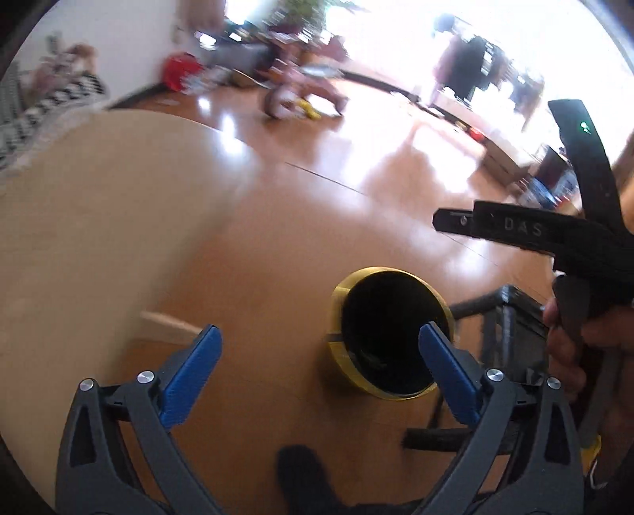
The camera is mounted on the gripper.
Question: Please report the distance between the lens and the spot at [501, 210]. Tell me briefly.
Answer: Approximately 4.3 in.

Question: Estimate the true distance between the spot at [289, 462] and the spot at [236, 379]. Answer in a sentence.
Answer: The distance is about 9.5 in.

Question: What distance separates the spot at [311, 177] from the spot at [501, 210]? Answer in a sentence.
Answer: It comes to 37.1 in.

Question: Estimate the camera's range to the spot at [311, 177]. Tell me briefly.
Answer: 38.9 in or so.

